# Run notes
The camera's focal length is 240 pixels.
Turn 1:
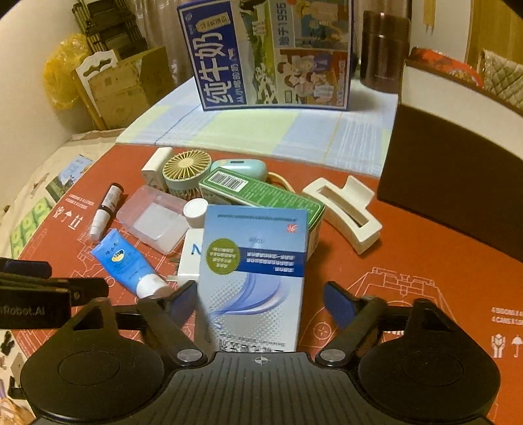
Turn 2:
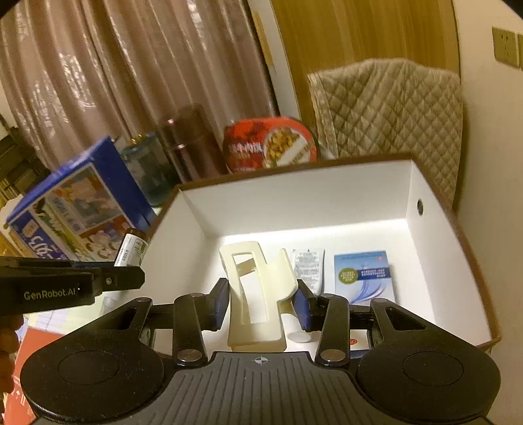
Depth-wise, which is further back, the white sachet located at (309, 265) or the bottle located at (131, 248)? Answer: white sachet
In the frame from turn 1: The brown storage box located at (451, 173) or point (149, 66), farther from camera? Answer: point (149, 66)
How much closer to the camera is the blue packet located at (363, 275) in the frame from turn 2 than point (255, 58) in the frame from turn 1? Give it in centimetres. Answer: 9
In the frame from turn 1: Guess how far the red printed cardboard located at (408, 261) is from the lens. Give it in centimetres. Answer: 21
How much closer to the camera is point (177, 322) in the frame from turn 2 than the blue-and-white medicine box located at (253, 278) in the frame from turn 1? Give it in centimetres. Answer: 6
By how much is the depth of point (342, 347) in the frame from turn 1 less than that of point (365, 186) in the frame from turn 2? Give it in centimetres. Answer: 24
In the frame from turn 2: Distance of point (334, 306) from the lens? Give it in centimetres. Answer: 9
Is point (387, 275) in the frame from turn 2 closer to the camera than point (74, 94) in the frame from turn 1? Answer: yes
